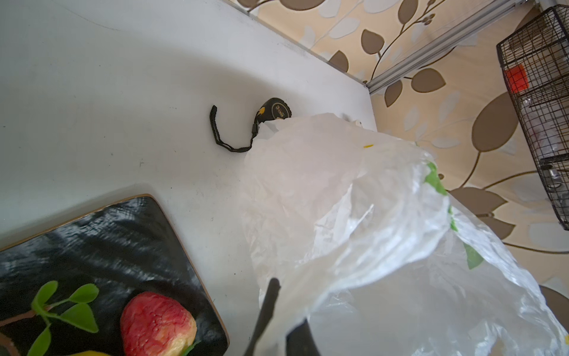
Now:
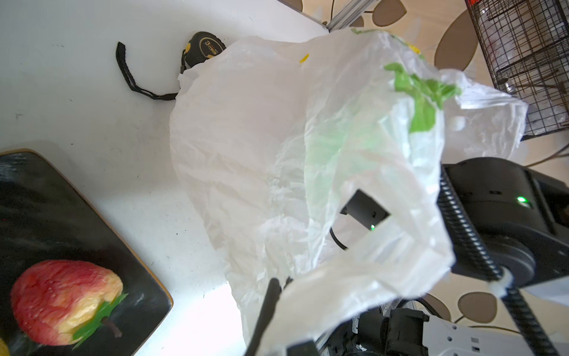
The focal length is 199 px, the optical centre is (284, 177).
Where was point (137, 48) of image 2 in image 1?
[224, 109]
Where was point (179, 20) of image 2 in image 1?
[255, 85]
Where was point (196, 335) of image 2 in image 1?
out of view
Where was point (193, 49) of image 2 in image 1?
[266, 112]
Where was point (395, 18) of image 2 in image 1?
[434, 87]
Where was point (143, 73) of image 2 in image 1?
[225, 129]
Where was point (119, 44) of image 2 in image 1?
[213, 106]
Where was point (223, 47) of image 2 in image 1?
[288, 111]
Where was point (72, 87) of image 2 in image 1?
[177, 141]
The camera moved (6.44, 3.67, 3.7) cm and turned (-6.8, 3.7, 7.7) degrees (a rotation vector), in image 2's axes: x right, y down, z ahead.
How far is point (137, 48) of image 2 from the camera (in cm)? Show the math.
Same point in image 1: (224, 109)
Lens distortion: small, but non-square pixels can throw off triangulation
Depth by eye: about 27.1 cm
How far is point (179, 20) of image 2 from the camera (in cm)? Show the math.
Same point in image 1: (255, 85)
Lens distortion: small, but non-square pixels can throw off triangulation
Depth by eye: about 32.1 cm
